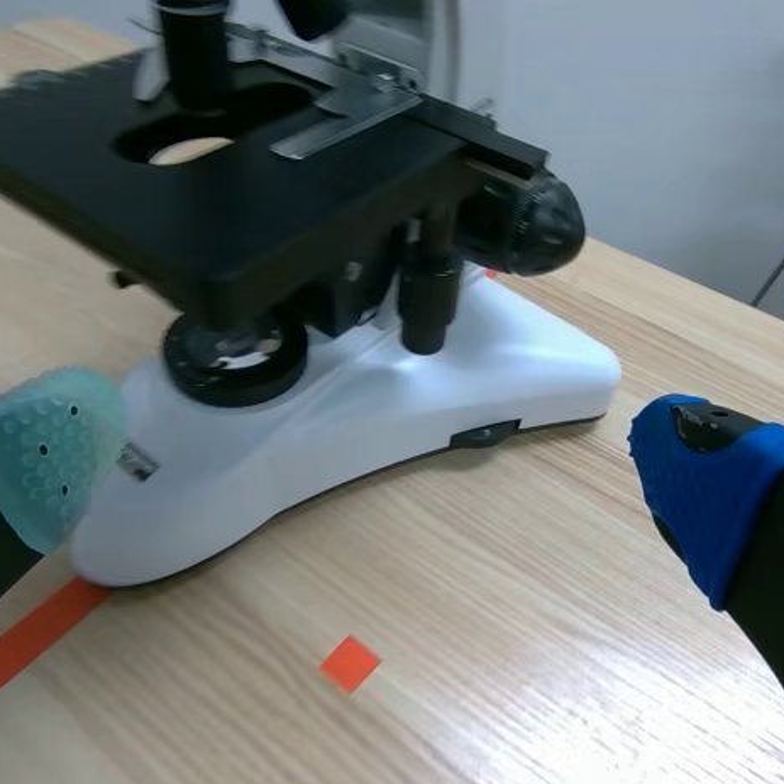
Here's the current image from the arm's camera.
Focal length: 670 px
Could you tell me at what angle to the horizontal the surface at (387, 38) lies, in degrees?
roughly 87°

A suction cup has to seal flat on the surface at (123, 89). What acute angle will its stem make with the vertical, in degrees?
roughly 5°

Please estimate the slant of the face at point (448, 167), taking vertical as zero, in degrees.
roughly 2°

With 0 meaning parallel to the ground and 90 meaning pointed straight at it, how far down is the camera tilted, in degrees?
roughly 46°

